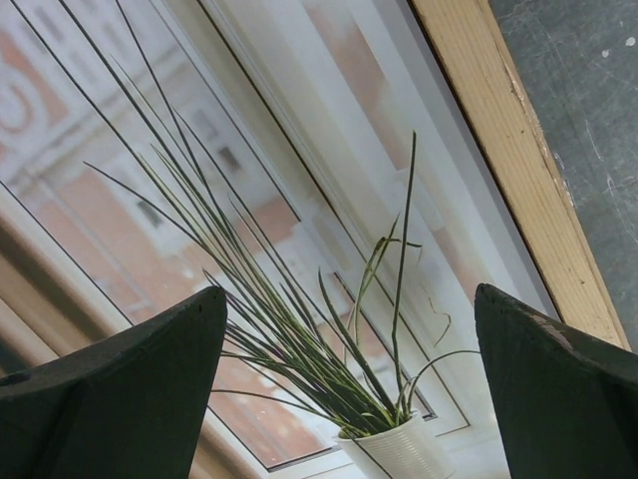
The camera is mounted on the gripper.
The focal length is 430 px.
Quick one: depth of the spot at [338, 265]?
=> Its depth is about 17.4 cm.
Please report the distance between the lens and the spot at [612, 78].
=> It's 12.9 cm away.
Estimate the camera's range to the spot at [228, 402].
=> Depth: 21.8 cm.
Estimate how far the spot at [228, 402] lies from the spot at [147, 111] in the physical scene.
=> Estimated: 14.1 cm.
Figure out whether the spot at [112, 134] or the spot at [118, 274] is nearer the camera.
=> The spot at [112, 134] is nearer the lens.
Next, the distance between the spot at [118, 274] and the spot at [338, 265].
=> ~9.8 cm
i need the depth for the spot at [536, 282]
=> Somewhere near 16.2 cm.
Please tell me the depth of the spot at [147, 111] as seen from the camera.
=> That's 16.0 cm.
